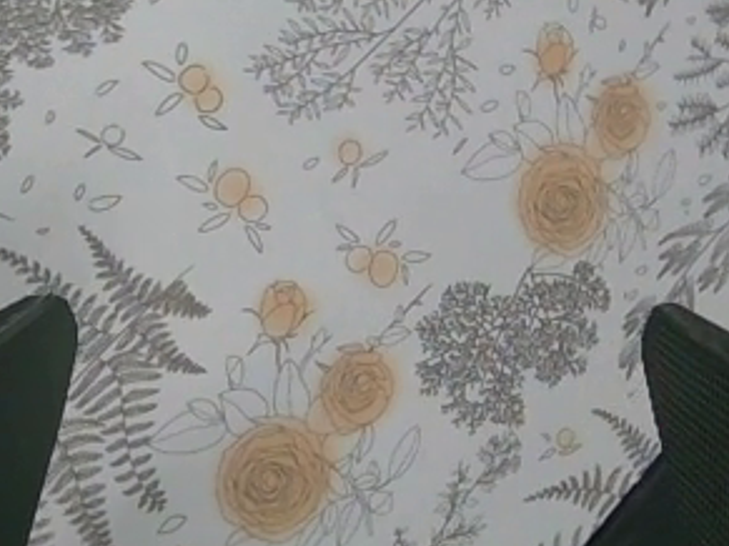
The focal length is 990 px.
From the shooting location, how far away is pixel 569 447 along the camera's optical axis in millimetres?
381

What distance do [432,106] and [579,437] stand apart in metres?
0.140

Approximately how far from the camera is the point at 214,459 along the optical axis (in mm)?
325

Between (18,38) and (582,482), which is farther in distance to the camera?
(582,482)

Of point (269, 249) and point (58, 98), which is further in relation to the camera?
point (269, 249)

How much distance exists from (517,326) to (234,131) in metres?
0.129

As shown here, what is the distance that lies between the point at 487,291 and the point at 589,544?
11.1cm

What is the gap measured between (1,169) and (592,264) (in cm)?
21.6

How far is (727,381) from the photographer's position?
0.117 m

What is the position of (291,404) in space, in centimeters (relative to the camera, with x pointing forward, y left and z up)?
(33.4, 2.4, -4.4)

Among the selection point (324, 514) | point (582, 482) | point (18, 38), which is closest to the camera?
point (18, 38)

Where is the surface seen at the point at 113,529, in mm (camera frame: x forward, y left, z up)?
(314, 79, -80)

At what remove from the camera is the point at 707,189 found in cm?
39.8

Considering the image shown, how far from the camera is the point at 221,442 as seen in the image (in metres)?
0.325

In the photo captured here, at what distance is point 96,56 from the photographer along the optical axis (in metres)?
0.297

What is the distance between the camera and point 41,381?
13.9 cm

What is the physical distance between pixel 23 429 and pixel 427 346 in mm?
230

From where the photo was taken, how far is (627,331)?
0.387 m

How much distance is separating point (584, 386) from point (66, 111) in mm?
216

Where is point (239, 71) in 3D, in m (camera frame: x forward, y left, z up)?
(0.315, 0.041, 0.065)

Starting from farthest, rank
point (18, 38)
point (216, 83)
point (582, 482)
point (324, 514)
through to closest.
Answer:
point (582, 482) → point (324, 514) → point (216, 83) → point (18, 38)

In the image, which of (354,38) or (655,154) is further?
(655,154)

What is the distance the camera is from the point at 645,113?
1.253 feet
